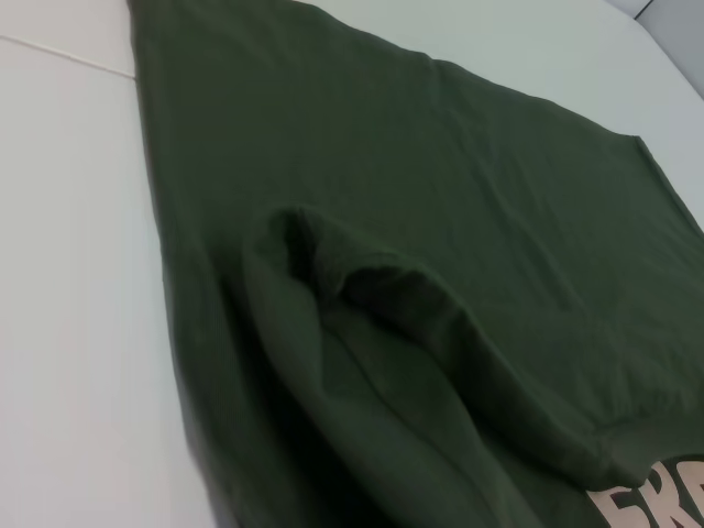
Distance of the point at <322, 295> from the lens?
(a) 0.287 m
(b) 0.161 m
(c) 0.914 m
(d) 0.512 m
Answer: a
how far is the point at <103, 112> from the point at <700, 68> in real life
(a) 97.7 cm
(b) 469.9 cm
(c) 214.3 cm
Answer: a
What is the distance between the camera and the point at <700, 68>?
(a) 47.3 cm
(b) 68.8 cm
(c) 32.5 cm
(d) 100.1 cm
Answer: d
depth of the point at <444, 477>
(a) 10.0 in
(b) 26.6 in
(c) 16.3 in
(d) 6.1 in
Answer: a
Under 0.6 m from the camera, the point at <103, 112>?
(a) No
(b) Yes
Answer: b
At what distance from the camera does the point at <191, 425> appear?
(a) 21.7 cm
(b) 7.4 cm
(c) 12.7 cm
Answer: a
